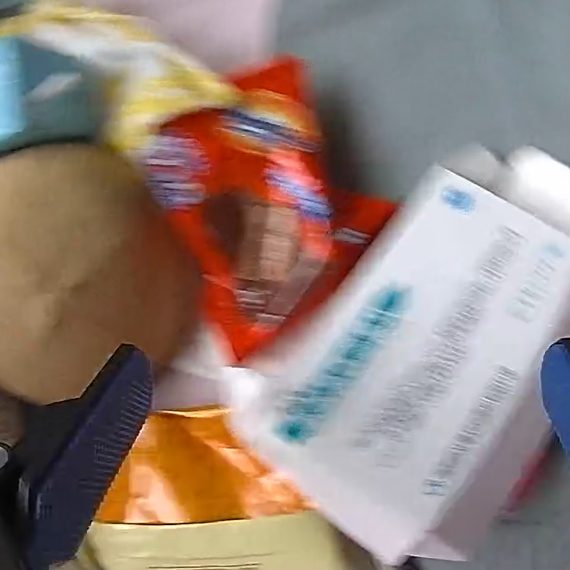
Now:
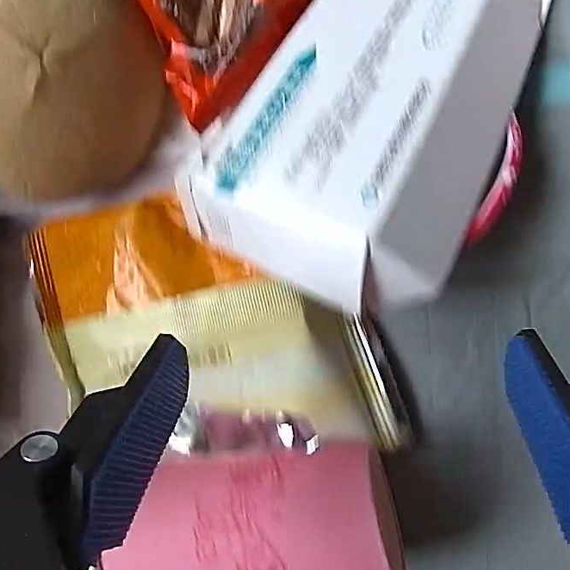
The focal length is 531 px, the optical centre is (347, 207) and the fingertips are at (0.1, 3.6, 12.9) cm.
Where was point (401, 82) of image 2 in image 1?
[483, 363]
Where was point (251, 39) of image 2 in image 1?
[306, 290]
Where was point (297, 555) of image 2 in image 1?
out of view
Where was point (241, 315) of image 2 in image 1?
[274, 540]
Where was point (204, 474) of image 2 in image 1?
out of view
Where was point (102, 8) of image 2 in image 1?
[122, 220]
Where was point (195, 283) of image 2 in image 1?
[227, 511]
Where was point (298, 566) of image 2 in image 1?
out of view
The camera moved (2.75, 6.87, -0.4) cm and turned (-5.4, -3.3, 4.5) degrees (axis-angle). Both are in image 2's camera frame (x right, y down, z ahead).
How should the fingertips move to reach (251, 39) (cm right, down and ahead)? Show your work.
Same point in image 1: (306, 290)
Lens distortion: small
Without the rotation = (306, 290) rotated by (5.4, 3.3, -4.5) degrees = (342, 241)
Disparity in y = 241 - 39 = 202 px
Pixels from centre = 241 - 207 = 34 px
Depth = (focal length * move down - pixels from centre * move ahead) / disparity = (531 * 6.87 - 34 * (-0.4)) / 202 = (3647.97 - (-13.6)) / 202 = 3661.57 / 202 = 18.1 cm
Right of the camera: about -3.4 cm
Down from the camera: about -6.0 cm
Offset = (right, down, depth) - fingertips = (-3.4, -6.0, 18.1) - (0.1, 3.6, 12.9) = (-3.5, -9.6, 5.2) cm
If I closed now, would that point be between the fingertips? no
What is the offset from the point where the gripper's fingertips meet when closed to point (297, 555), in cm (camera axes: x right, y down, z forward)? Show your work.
Same point in image 1: out of view, so can't triangulate
Depth: about 12.0 cm
Right of the camera: about -1.3 cm
Down from the camera: about 9.4 cm
Offset = (right, down, depth) - fingertips = (-1.3, 9.4, 12.0) - (0.1, 3.6, 12.9) = (-1.4, 5.8, -0.9) cm
If I closed now, would that point be between the fingertips? no
